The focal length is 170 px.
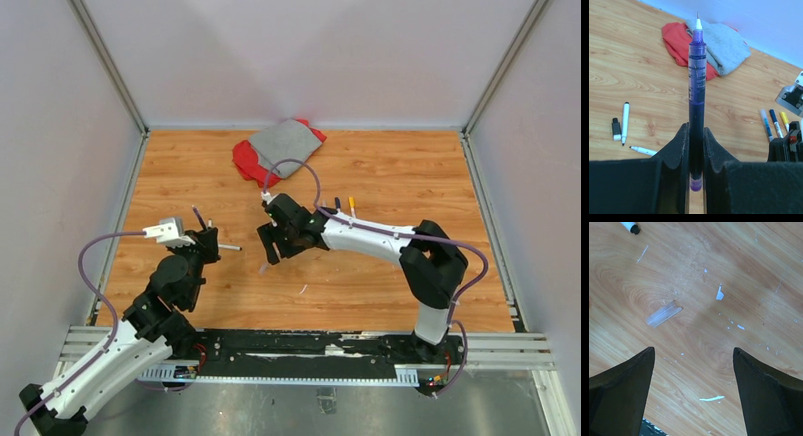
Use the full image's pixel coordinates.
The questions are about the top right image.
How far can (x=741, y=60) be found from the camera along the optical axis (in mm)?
548

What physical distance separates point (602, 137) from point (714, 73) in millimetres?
315

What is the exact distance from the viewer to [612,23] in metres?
0.44

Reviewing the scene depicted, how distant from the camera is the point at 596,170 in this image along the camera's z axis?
0.03 m

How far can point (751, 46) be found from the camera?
2.283ft

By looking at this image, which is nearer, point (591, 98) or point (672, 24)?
point (591, 98)

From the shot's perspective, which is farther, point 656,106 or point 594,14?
point 594,14

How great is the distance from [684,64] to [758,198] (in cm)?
44.8

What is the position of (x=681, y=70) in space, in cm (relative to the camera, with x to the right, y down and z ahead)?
(-3.7, -9.6, 45.5)

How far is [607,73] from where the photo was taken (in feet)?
1.18

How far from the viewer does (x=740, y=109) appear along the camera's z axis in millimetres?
469

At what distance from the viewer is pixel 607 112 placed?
318 mm

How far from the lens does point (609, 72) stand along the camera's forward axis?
1.198 ft

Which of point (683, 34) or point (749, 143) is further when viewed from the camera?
point (683, 34)

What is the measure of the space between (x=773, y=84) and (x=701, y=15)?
348 mm

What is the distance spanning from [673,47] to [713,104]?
0.604 ft

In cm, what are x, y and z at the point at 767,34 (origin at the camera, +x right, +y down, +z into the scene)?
(27.4, -28.0, 66.6)
